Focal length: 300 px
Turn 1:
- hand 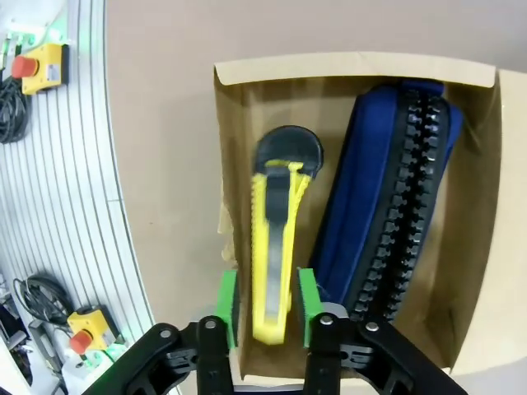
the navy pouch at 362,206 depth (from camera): 6.5 in
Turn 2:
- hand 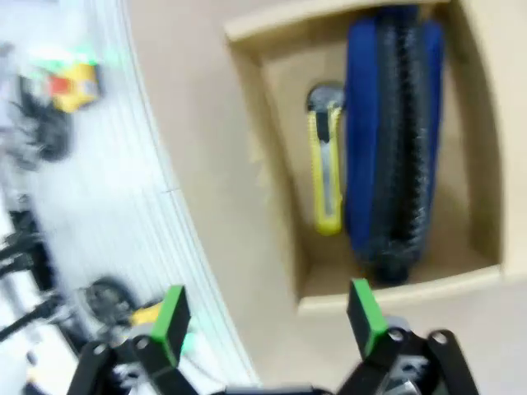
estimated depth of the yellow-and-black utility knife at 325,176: 11.5 in
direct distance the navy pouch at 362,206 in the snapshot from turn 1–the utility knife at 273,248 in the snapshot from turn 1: 2.3 in
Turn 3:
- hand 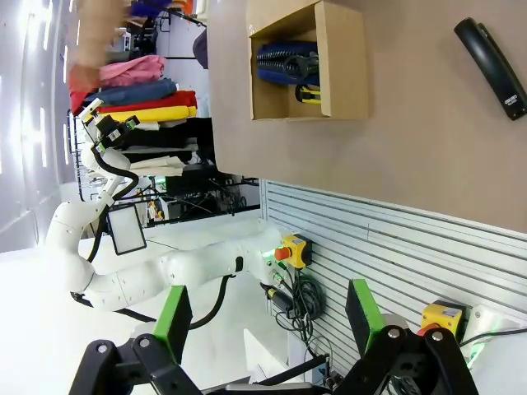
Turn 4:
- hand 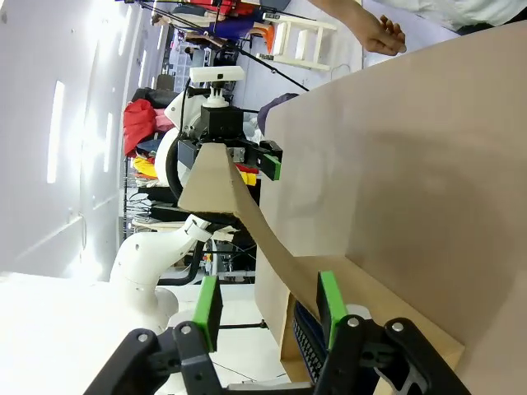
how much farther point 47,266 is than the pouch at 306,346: 87.7 in
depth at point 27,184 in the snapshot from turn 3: 128.0 in
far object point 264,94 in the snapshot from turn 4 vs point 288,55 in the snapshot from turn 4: Point 264,94 in the snapshot from turn 4
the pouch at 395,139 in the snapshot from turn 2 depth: 6.9 in
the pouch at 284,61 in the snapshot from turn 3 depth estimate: 17.5 in
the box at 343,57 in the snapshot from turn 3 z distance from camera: 15.3 in
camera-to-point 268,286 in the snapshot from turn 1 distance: 5.7 in
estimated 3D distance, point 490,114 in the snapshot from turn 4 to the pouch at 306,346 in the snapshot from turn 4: 12.1 in
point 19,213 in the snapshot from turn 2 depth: 25.0 in
